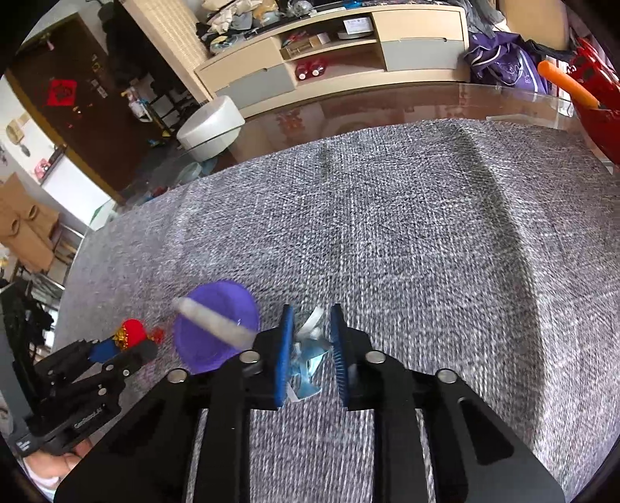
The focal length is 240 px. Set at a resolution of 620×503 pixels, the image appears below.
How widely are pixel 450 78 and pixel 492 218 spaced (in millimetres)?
1323

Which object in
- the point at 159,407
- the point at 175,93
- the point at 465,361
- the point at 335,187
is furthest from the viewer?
the point at 175,93

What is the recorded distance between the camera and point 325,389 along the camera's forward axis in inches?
4.57

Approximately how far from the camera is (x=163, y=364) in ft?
0.517

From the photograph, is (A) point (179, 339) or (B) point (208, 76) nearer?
(A) point (179, 339)

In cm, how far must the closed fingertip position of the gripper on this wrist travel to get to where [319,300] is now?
1.7

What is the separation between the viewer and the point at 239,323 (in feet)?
0.461

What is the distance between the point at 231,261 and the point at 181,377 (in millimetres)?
126

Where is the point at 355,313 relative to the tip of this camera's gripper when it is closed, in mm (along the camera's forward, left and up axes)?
(2, -25, 3)

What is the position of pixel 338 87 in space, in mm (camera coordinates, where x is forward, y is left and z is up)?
(1049, -155, 902)

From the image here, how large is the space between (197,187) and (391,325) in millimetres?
257

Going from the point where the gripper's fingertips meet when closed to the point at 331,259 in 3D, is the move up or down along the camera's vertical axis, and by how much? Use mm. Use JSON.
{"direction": "up", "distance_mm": 34}

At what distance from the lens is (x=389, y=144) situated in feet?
0.616

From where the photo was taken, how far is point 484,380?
8.6cm

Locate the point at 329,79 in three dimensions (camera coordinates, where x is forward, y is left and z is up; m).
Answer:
(1.009, -0.108, 0.929)

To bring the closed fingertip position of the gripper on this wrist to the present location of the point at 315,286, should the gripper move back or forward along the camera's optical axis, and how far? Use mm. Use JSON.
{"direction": "forward", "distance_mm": 20}

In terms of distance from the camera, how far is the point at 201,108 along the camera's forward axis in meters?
1.043

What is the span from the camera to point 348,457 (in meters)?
0.092

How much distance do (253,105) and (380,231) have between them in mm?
1387

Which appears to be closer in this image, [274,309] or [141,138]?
[274,309]

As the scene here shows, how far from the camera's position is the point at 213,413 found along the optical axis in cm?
5.0

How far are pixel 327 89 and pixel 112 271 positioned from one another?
4.217 feet

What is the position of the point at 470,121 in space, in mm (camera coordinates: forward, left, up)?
(166, -156, 130)

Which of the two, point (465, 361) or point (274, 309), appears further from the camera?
point (274, 309)

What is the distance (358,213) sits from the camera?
164mm

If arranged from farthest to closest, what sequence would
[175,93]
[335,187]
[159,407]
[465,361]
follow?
[175,93] > [335,187] > [465,361] > [159,407]

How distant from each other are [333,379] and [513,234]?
0.144 meters
